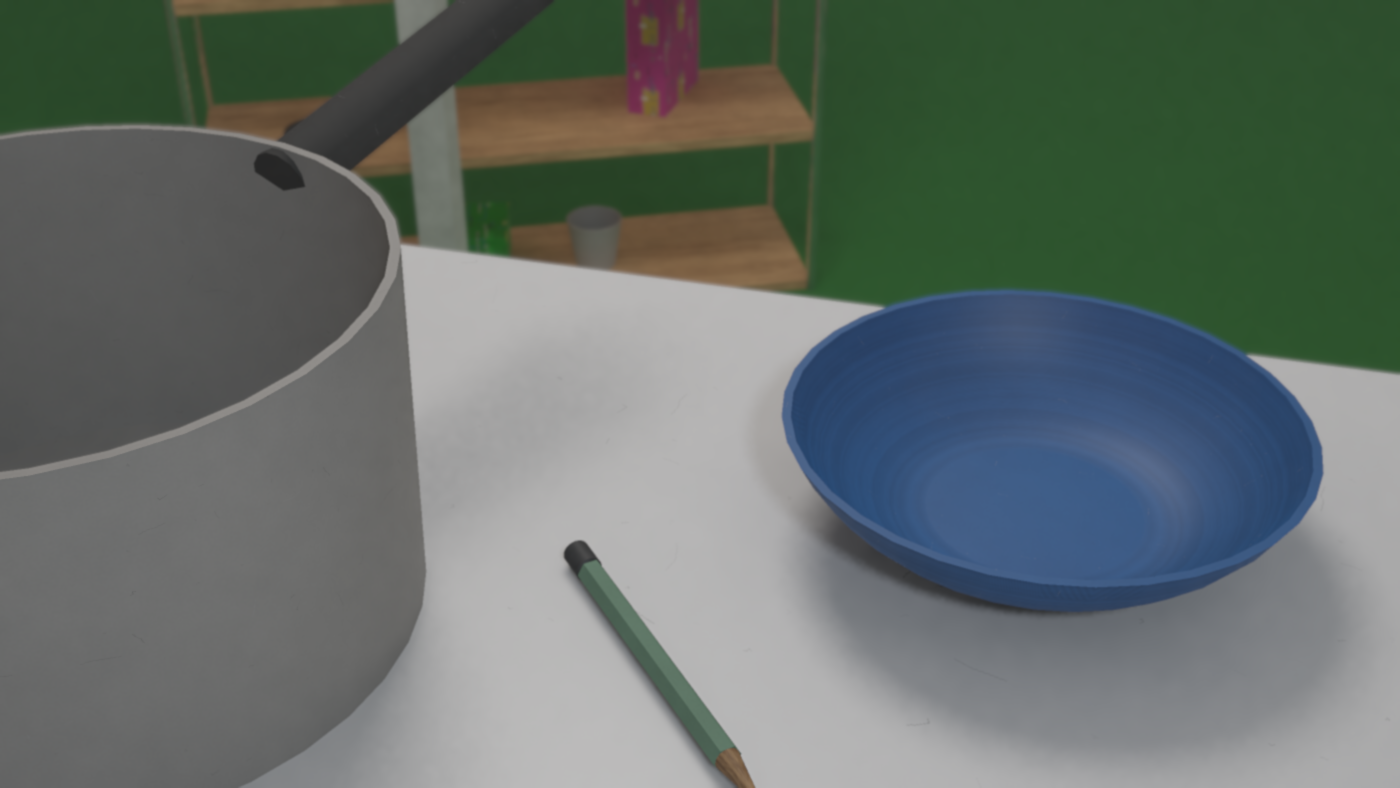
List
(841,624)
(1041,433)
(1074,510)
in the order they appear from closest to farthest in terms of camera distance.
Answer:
1. (841,624)
2. (1074,510)
3. (1041,433)

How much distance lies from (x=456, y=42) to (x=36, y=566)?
10.03 inches

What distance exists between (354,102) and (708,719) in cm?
23.2

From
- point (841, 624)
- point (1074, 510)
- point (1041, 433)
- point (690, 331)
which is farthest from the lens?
point (690, 331)

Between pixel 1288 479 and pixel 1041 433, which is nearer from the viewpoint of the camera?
pixel 1288 479

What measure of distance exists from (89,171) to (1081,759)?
1.174ft

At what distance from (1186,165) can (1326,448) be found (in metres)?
2.48

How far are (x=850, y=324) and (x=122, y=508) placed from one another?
0.892 feet

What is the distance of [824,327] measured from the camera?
2.143 ft

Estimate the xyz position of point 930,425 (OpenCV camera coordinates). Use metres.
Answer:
(0.080, 0.011, 0.579)

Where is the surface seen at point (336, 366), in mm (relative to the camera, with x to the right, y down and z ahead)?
(-91, -7, 417)

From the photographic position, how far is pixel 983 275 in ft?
8.52

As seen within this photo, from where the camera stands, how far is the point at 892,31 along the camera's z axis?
3.50 m

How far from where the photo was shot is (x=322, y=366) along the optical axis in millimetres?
412

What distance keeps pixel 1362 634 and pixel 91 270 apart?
422mm

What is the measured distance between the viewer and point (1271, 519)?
0.50 metres

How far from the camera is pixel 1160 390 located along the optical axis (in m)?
0.57

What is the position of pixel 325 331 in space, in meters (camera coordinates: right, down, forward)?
(-0.123, -0.021, 0.546)

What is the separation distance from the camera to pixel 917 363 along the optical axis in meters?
0.59

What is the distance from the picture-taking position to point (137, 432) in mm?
583

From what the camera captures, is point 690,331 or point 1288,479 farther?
point 690,331

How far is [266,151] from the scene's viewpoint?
520 mm
